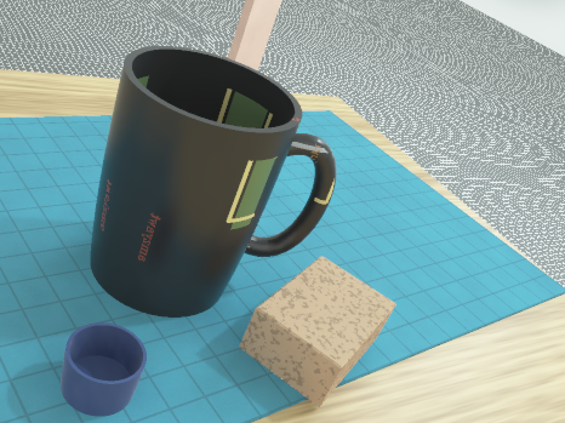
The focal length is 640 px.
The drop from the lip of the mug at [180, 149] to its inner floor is 93 mm.
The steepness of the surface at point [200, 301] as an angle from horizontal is 84°.
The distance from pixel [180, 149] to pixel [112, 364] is 89 mm.
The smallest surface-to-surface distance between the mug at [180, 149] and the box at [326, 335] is 11 mm.
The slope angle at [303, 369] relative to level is 90°.
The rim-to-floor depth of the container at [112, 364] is 16 mm.
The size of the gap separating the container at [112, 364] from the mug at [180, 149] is 31 mm.
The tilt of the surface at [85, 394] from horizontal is 87°.
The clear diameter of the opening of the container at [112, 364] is 27 mm.
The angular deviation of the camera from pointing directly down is 61°.
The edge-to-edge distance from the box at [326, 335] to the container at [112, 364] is 54 mm.
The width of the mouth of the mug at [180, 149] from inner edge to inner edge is 70 mm.
